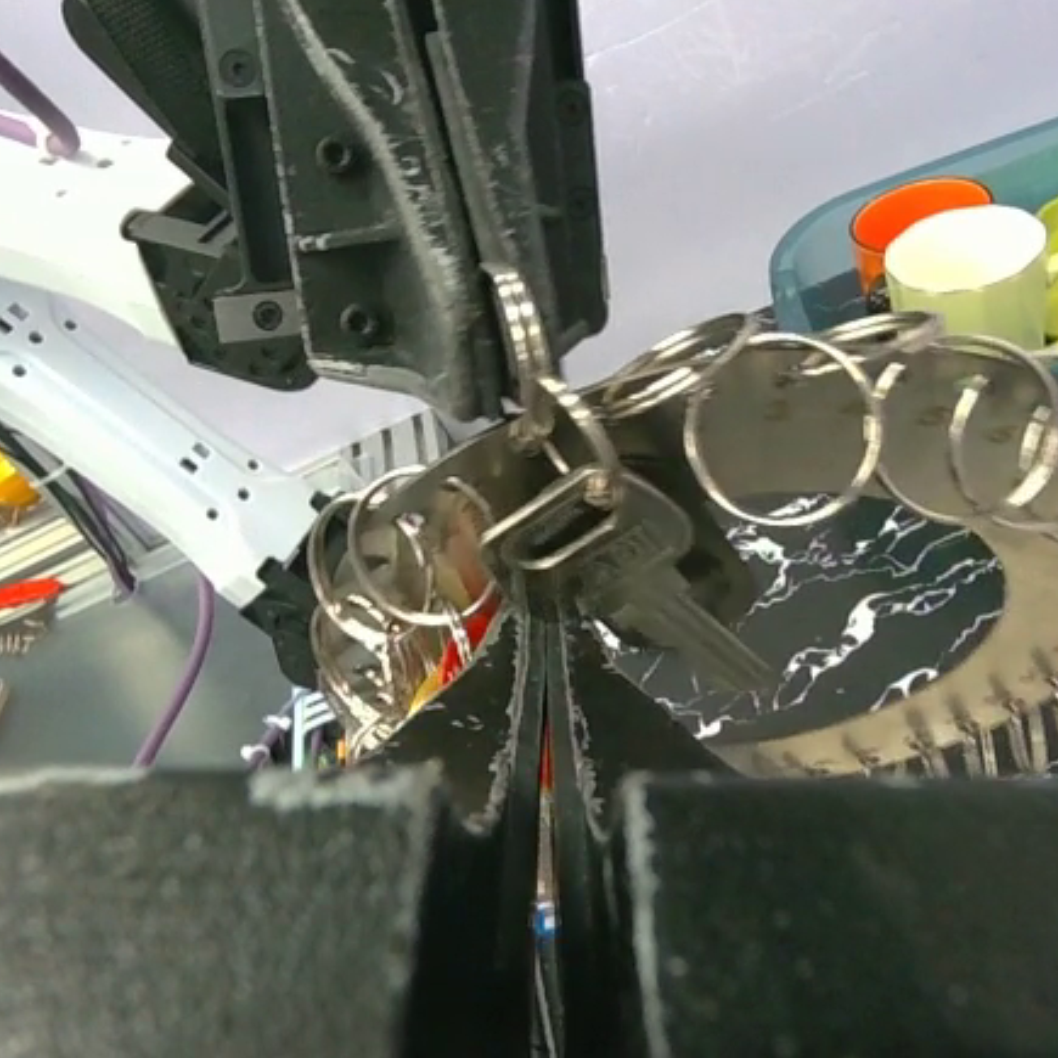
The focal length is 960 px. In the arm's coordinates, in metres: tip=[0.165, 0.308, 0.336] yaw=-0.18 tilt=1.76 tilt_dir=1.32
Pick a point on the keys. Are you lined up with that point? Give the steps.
Keys: at (655, 587)
Spot straight below the gripper: (543, 611)
Error right in the picture ≈ 0.020 m
Error up in the picture ≈ -0.011 m, after correcting for the viewing angle (in raw pixels, the point is above the landing spot)
Picture right, in the arm's axes = (cos(yaw), sin(yaw)) = (cos(-0.18), sin(-0.18)) = (0.984, -0.179)
Picture up, in the arm's axes = (-sin(yaw), cos(yaw)) = (0.179, 0.984)
Move = error right × picture right + error up × picture up = 0.020 × (0.984, -0.179) + (-0.011) × (0.179, 0.984) = (0.018, -0.014) m
Target = tip + move = (0.165, 0.308) + (0.018, -0.014) = (0.183, 0.294) m
Distance to move = √(0.018² + (-0.014)²) = 0.023 m
Lined up (within 0.02 m)? 0.023 ≥ 0.02, so no
